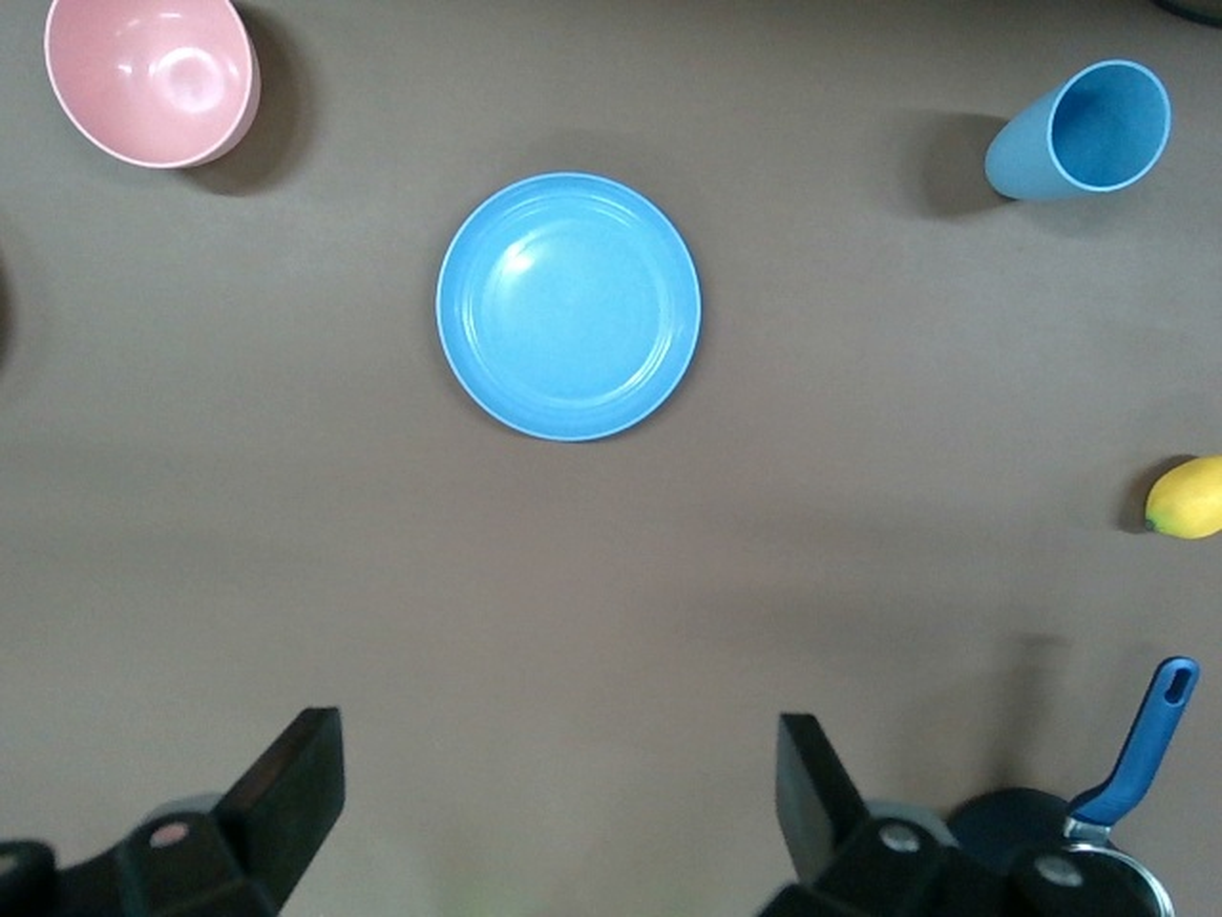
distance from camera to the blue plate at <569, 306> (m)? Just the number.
0.57

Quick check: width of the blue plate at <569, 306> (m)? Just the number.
0.20

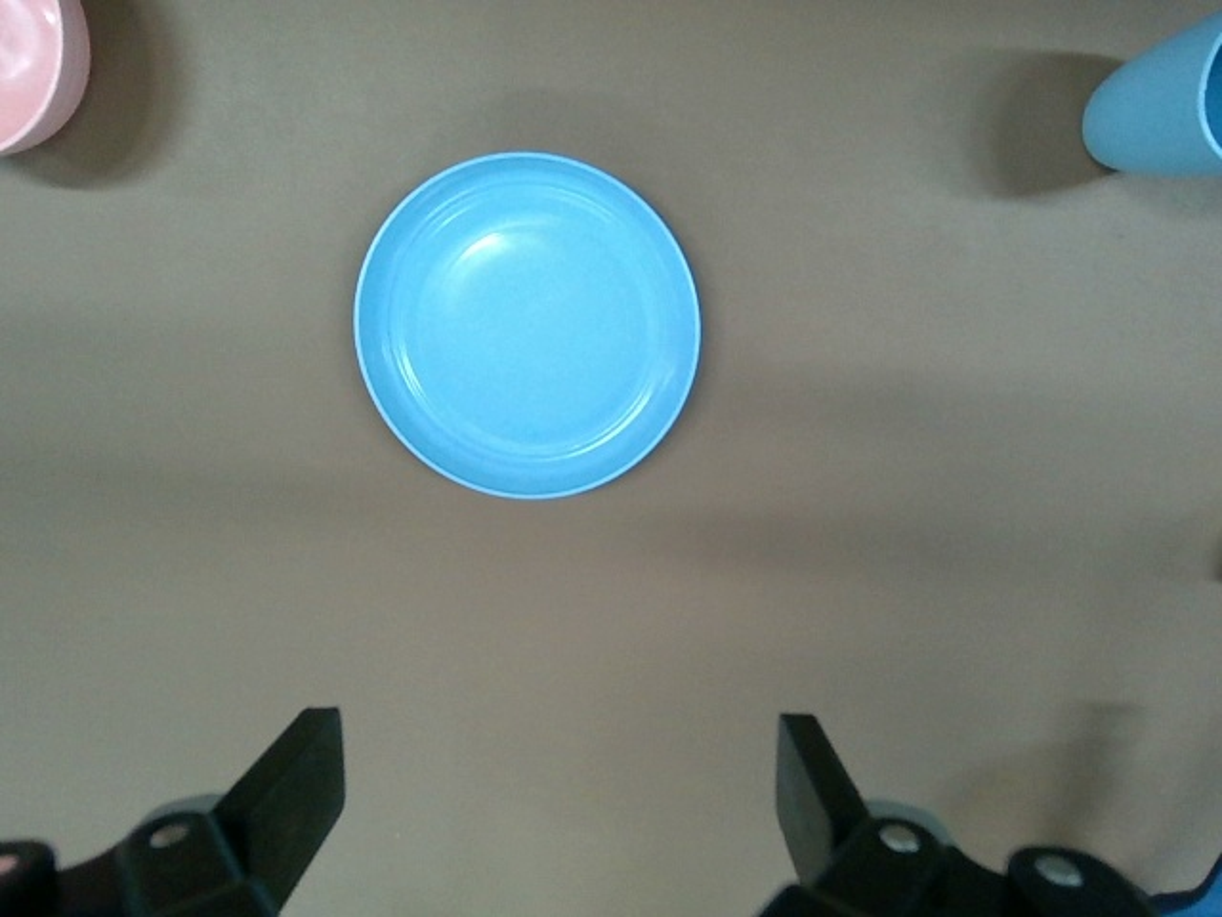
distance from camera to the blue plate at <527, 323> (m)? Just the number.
0.44

